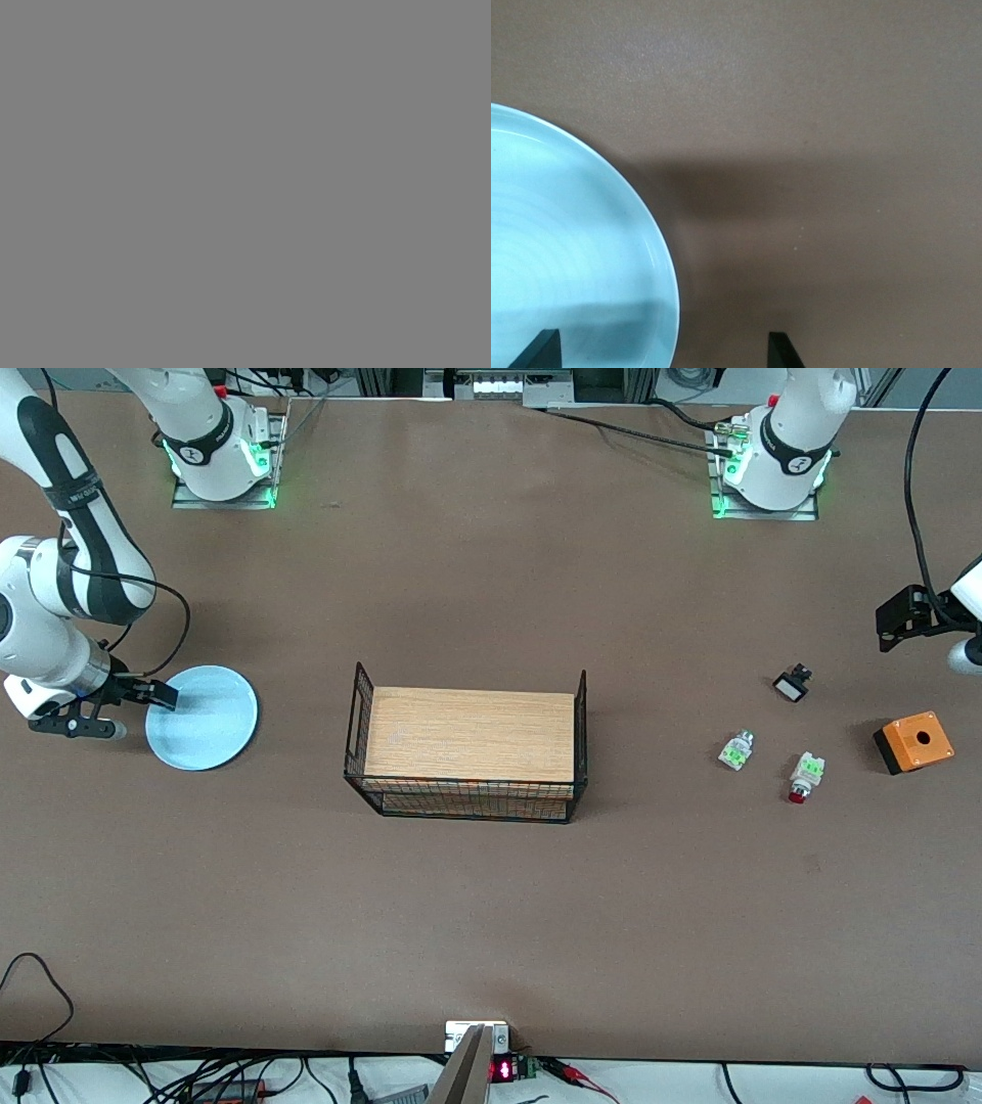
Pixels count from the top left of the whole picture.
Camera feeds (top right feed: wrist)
1. How far laterally do the gripper fingers have to travel to be aligned with the plate @ <506, 266>?
A: left by 80mm
B: right by 80mm
A
2. What is the remaining forward travel for the fingers to reach the plate @ <506, 266>? Roughly is fine.
14mm.
